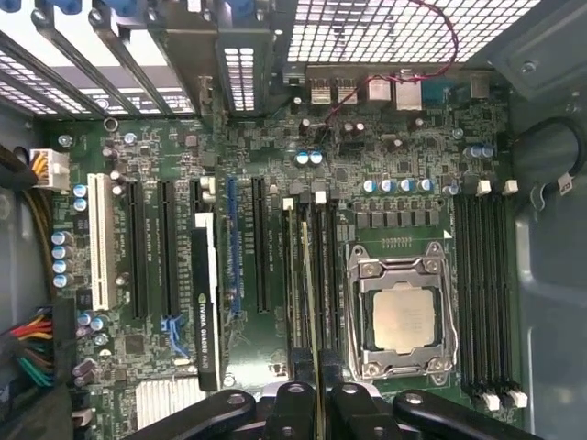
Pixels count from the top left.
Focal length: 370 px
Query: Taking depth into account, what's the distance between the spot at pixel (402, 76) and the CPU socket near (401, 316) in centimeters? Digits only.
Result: 15.8
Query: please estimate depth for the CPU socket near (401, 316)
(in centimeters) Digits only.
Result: 24.9
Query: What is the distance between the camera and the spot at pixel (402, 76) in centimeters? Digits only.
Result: 22.8
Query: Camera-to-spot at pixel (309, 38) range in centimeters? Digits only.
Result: 18.8
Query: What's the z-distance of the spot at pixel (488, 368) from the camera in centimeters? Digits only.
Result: 25.9
